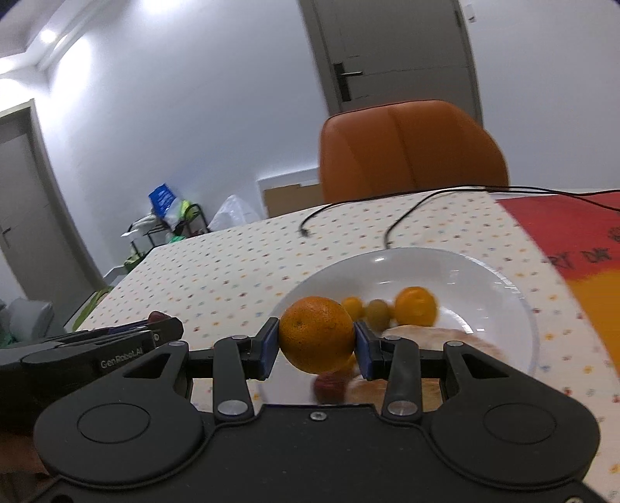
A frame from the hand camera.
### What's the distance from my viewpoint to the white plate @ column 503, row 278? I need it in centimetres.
20.2

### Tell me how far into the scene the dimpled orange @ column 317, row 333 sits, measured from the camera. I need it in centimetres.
12.1

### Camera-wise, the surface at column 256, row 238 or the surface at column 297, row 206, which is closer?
surface at column 256, row 238

